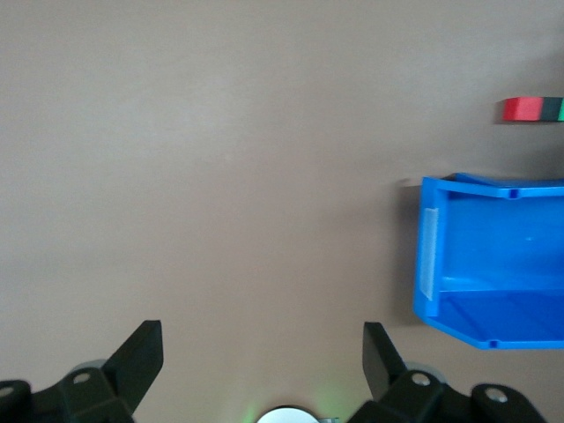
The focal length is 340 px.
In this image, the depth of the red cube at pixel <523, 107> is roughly 515 millimetres.
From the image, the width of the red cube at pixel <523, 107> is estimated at 34 millimetres.
